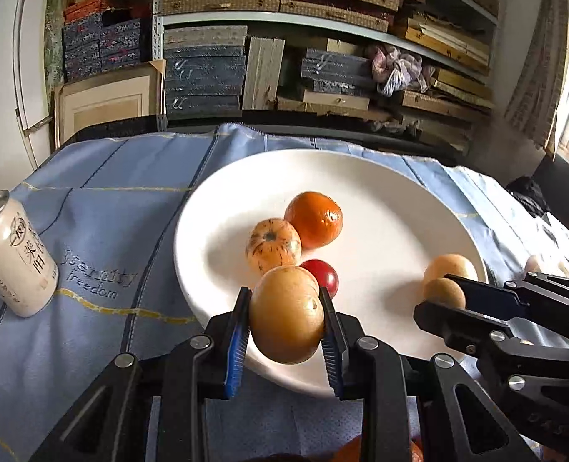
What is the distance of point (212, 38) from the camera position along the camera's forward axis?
0.90m

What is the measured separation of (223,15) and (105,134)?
2.848ft

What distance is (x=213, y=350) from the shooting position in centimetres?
7.4

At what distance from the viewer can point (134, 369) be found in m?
0.06

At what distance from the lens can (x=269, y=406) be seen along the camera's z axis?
122 millimetres

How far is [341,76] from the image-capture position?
3.531ft

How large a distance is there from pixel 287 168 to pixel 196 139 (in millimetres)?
199

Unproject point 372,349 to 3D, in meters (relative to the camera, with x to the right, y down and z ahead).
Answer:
(0.028, 0.037, 0.070)

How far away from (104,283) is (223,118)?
118.9 cm

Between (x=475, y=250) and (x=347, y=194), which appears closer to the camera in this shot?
(x=475, y=250)

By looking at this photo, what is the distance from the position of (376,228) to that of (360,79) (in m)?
1.18

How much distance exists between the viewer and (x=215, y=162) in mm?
320

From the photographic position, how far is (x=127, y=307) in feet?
0.51

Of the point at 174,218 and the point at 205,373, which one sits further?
the point at 174,218

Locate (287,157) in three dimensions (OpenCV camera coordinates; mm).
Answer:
(4, -80, 271)

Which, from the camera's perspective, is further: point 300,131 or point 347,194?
point 300,131

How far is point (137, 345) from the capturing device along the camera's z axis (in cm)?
13.6

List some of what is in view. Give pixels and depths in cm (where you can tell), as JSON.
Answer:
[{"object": "orange mandarin", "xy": [314, 219], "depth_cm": 18.7}, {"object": "white drink can", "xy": [13, 254]}, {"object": "large white plate", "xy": [388, 179], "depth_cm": 27.1}, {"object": "pale orange fruit", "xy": [450, 265], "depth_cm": 16.2}, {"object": "small brown round fruit", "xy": [444, 292], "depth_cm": 12.2}, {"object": "yellow-brown pear", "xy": [287, 315], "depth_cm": 9.2}]
